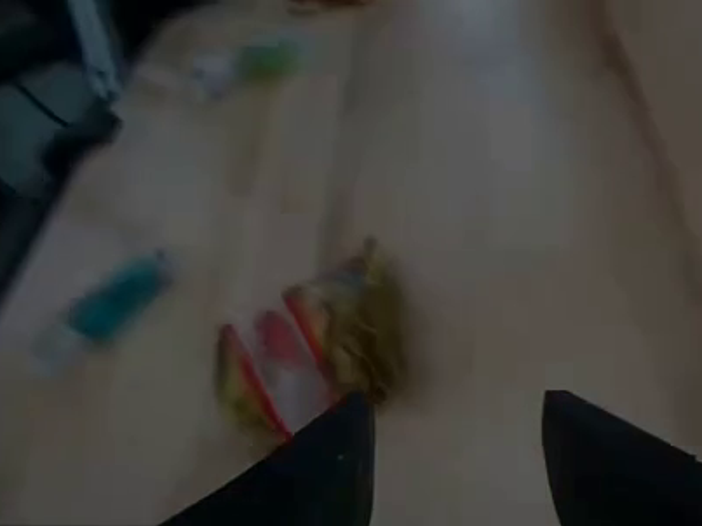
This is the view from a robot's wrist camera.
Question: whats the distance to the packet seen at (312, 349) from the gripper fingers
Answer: 9.4 cm

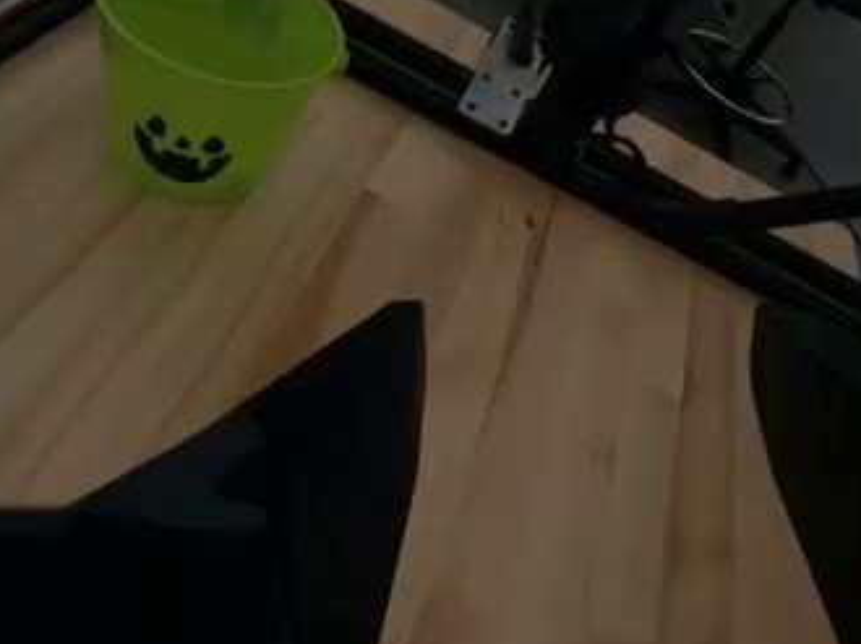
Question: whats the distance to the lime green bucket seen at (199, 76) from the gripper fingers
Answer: 41.6 cm

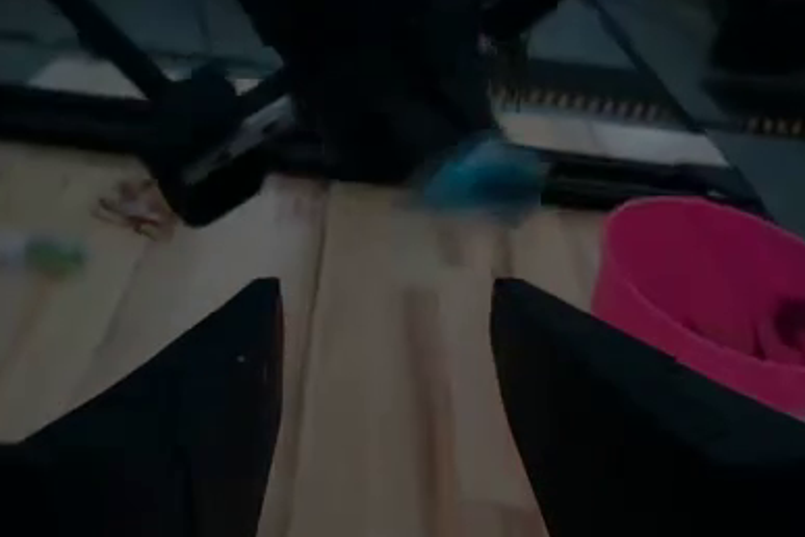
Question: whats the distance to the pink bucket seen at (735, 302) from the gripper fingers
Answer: 42.5 cm

